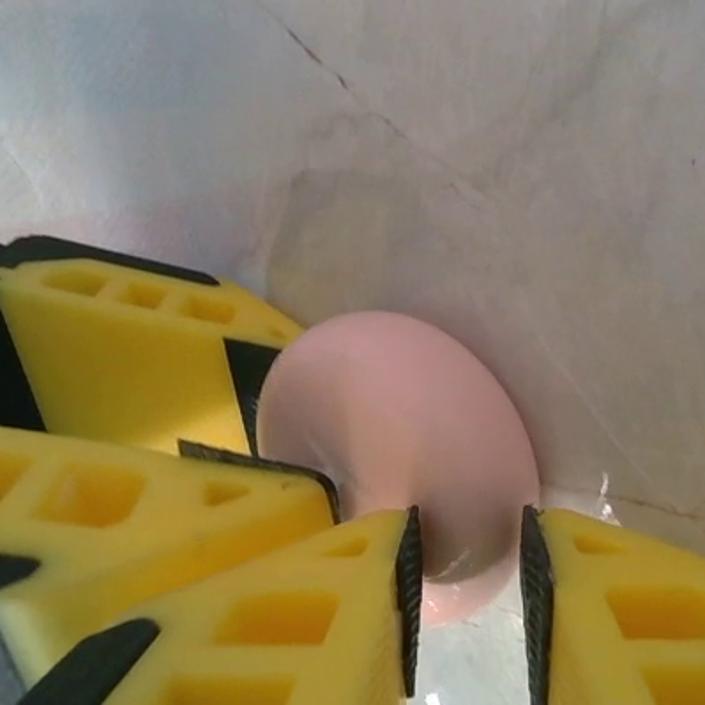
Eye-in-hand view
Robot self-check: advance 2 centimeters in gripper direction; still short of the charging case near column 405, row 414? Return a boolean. False
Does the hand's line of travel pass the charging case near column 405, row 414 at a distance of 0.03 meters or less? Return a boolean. True
